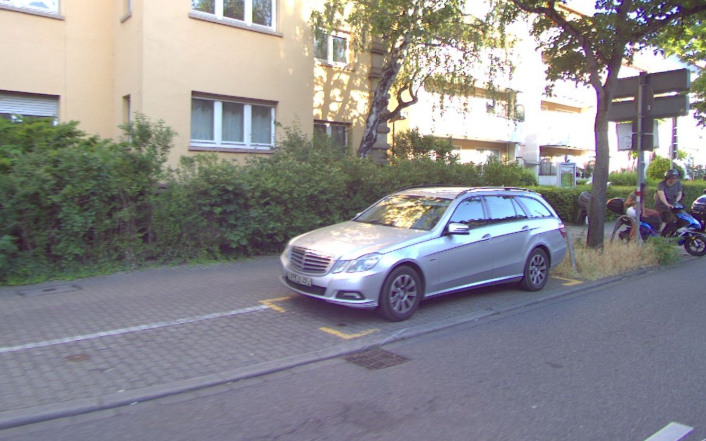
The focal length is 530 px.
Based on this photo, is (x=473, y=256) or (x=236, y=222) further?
(x=236, y=222)

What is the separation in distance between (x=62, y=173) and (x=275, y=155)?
4.30m

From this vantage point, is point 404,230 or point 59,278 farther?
point 59,278

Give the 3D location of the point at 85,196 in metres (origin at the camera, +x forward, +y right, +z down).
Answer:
(8.18, -4.40, -0.37)

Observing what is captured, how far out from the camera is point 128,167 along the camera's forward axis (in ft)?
30.9

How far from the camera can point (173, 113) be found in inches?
454

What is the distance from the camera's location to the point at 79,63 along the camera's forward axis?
1177cm

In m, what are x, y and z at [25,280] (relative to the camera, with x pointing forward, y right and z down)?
(7.25, -4.78, 0.86)

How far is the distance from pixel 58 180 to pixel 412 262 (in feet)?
19.1

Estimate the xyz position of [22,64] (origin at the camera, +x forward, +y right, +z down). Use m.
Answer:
(10.91, -7.45, -3.37)

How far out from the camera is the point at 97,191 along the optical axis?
8.09 meters

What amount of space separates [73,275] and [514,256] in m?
6.54

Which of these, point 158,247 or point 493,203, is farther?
point 158,247

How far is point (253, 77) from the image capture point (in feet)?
42.4

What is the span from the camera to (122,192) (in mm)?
8715

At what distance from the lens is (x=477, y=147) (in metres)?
28.4

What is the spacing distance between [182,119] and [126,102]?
160 centimetres

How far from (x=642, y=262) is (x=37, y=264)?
10607 millimetres

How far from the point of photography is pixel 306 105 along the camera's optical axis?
14.2m

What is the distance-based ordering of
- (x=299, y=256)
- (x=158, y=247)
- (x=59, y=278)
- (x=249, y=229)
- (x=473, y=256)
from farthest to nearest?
1. (x=249, y=229)
2. (x=158, y=247)
3. (x=59, y=278)
4. (x=473, y=256)
5. (x=299, y=256)

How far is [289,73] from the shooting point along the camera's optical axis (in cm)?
1372

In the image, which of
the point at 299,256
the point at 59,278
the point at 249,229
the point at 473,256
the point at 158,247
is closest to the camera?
the point at 299,256

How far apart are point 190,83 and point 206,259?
452 centimetres
